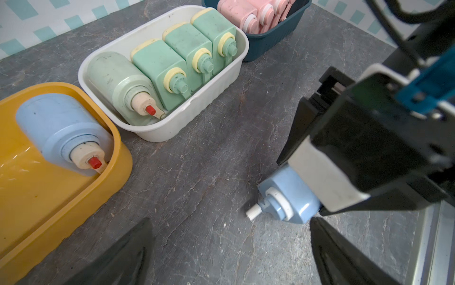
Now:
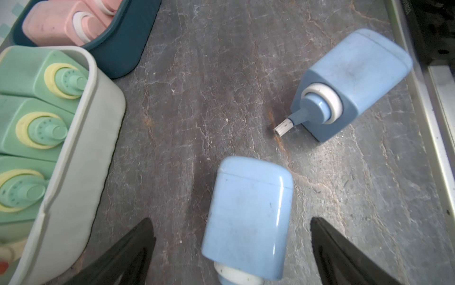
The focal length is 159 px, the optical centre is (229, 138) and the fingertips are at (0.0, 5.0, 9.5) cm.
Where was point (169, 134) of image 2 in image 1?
[252, 114]
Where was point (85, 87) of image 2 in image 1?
[236, 58]
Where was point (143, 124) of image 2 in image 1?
[239, 97]
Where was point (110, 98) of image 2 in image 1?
[236, 71]
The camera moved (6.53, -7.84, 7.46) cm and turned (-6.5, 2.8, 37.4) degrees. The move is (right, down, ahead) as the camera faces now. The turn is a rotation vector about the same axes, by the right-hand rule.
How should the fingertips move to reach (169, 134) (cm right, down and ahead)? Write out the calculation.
Same point in image 1: (252, 114)
Lens distortion: small
With the camera's turn undone = (252, 114) rotated by (6.5, -2.8, -37.4) degrees = (220, 90)
Parallax in x = 220 - 169 = 51 px
Pixels from centre = 220 - 229 = -9 px
Depth = (focal length * move right - pixels from centre * move ahead) / parallax = (159 * 6.53 - (-9) * 7.46) / 51 = (1038.27 - (-67.14)) / 51 = 1105.41 / 51 = 21.7 cm
Right of the camera = (x - centre x) * depth / focal length = (169 - 229) * 21.7 / 159 = -8.2 cm
Down from the camera = (y - centre y) * depth / focal length = (134 - 138) * 21.7 / 159 = -0.5 cm
From the fingertips = (right, down, depth) - fingertips = (-8.2, -0.5, 21.7) - (0.0, 5.0, 9.5) = (-8.2, -5.5, 12.2) cm
Between the fingers? no
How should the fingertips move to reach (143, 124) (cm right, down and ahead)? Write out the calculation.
Same point in image 1: (239, 97)
Lens distortion: small
With the camera's turn undone = (239, 97) rotated by (6.5, -2.8, -37.4) degrees = (198, 83)
Parallax in x = 198 - 143 = 55 px
Pixels from centre = 198 - 229 = -31 px
Depth = (focal length * move right - pixels from centre * move ahead) / parallax = (159 * 6.53 - (-31) * 7.46) / 55 = (1038.27 - (-231.26)) / 55 = 1269.53 / 55 = 23.1 cm
Right of the camera = (x - centre x) * depth / focal length = (143 - 229) * 23.1 / 159 = -12.5 cm
Down from the camera = (y - centre y) * depth / focal length = (124 - 138) * 23.1 / 159 = -2.0 cm
From the fingertips = (right, down, depth) - fingertips = (-12.5, -2.0, 23.1) - (0.0, 5.0, 9.5) = (-12.5, -7.0, 13.6) cm
Between the fingers? no
